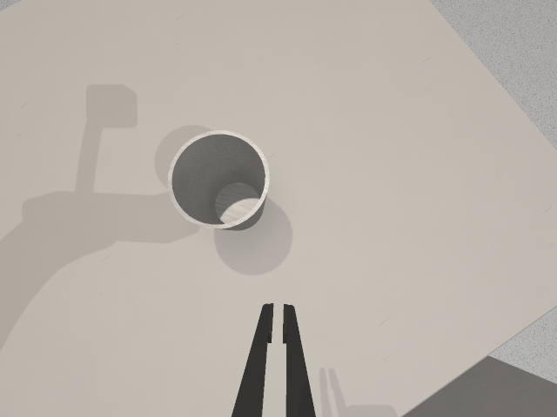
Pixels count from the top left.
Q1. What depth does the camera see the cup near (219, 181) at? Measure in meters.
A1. Around 0.32 meters.

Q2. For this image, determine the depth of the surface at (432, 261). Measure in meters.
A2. Around 0.32 meters.

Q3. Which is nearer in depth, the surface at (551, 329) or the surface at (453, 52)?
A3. The surface at (453, 52).

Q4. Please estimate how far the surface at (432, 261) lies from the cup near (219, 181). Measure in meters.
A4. Around 0.21 meters.

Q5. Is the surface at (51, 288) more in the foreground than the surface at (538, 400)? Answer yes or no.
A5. Yes.

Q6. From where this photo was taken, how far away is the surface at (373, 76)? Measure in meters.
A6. Around 0.36 meters.

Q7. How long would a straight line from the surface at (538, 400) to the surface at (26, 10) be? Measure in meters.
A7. Around 0.96 meters.

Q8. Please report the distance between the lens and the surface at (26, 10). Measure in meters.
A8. Around 0.39 meters.

